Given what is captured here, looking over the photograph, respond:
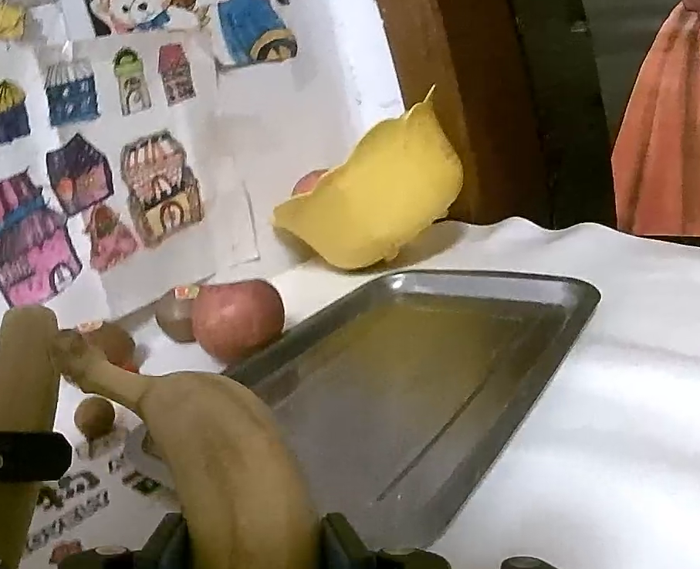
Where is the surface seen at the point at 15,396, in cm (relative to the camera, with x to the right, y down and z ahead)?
(-10.7, 3.3, 16.1)

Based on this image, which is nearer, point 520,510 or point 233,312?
point 520,510

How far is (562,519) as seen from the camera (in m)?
0.212

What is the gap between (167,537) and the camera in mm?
105

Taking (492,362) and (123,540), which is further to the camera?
(492,362)

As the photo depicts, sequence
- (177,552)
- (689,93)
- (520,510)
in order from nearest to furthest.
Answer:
(177,552) < (520,510) < (689,93)

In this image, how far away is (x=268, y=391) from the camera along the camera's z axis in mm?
370

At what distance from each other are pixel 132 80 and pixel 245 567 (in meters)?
0.494

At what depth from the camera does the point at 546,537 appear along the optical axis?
0.205 meters

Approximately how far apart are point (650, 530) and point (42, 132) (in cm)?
49.5

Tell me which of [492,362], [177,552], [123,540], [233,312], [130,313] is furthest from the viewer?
[130,313]

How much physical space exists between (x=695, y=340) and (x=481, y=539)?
0.221 meters

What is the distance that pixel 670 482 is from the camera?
21.7cm

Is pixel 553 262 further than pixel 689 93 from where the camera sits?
No

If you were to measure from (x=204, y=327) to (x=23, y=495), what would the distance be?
0.834ft

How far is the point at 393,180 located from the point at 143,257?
23.3 centimetres

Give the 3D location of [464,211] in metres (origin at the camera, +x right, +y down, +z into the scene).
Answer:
(0.140, -0.091, 0.696)

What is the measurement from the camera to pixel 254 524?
11.5 centimetres

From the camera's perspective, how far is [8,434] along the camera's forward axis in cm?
14.5

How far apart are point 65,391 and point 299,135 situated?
387 mm

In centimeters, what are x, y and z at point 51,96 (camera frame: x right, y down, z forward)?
(-24.4, -17.1, 43.0)

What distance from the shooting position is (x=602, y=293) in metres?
0.420

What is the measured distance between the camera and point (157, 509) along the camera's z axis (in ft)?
0.869
